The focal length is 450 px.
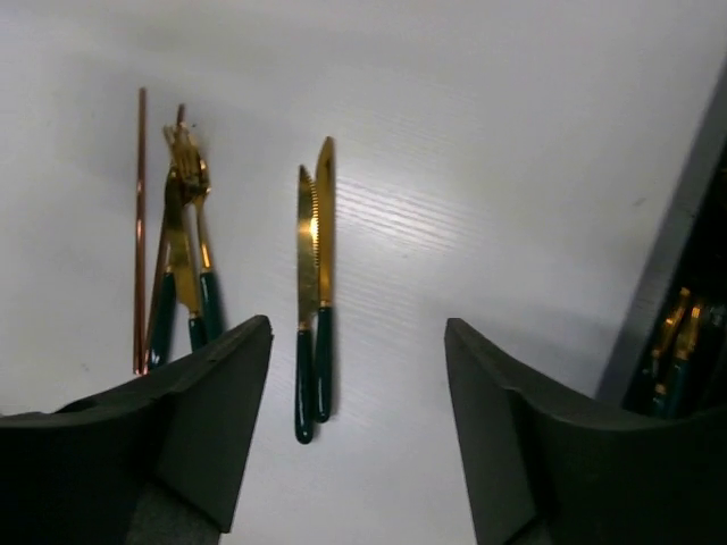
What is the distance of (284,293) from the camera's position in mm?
320

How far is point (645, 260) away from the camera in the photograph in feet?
0.83

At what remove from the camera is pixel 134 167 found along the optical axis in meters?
0.35

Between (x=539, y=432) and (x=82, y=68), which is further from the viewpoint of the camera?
(x=82, y=68)

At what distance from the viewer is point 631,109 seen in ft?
0.82

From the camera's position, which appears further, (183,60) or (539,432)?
(183,60)

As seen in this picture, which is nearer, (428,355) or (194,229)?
(428,355)

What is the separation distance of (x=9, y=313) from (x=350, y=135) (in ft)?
1.18

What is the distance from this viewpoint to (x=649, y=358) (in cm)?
24.3

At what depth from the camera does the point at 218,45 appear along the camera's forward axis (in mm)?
327

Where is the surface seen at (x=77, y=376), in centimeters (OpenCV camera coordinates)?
(-25.6, 9.3, 38.2)

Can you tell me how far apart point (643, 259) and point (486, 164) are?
0.11 metres

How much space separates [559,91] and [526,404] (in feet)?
0.79

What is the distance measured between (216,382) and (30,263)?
0.40 metres

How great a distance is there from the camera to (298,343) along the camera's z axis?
312mm

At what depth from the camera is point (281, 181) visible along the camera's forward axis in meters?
0.32

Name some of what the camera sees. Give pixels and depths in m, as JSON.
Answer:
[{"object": "black tray", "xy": [679, 267], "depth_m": 0.237}]

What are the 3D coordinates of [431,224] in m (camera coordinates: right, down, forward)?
(0.037, -0.029, 0.287)
